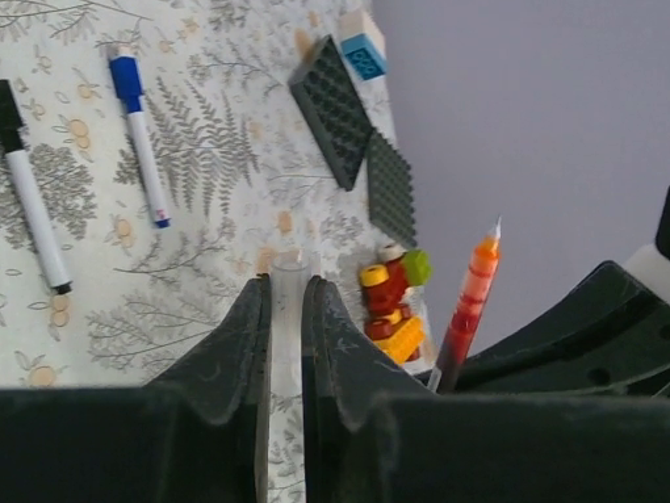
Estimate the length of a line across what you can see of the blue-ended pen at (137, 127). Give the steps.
Physical span ≈ 10.8 cm
Edge pixels: (119, 50), (162, 228)
Span in pixels = √((162 − 119)² + (228 − 50)²) = 183 px
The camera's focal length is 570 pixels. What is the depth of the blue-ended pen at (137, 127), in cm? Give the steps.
Depth = focal length × physical span / span in pixels = 570 × 10.8 / 183 = 33.6 cm
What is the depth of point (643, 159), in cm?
69.0
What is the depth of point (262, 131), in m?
0.48
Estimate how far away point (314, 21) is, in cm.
62.3
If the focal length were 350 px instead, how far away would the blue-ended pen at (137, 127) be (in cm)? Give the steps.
Depth = focal length × physical span / span in pixels = 350 × 10.8 / 183 = 20.7 cm
